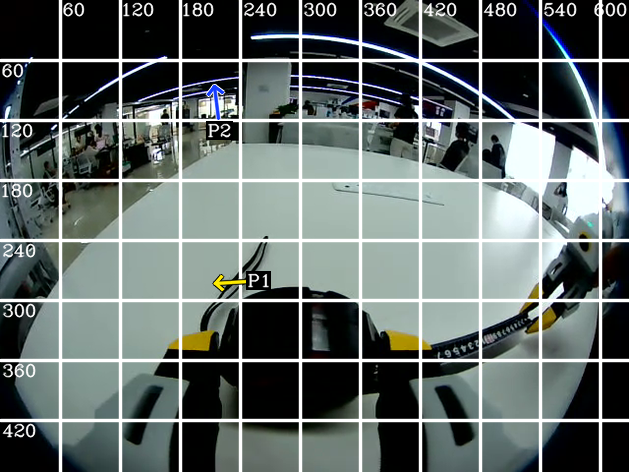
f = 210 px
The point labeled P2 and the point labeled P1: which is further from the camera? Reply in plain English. It's the point labeled P2.
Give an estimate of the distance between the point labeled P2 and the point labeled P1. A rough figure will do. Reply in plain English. roughly 649 centimeters
